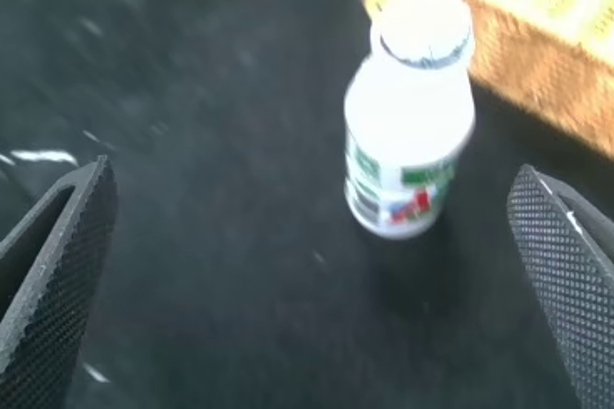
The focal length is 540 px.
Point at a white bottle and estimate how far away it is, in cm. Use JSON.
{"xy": [411, 107], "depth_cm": 19.7}
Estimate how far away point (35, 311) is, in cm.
8.6
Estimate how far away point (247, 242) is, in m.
0.310
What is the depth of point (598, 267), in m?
0.094
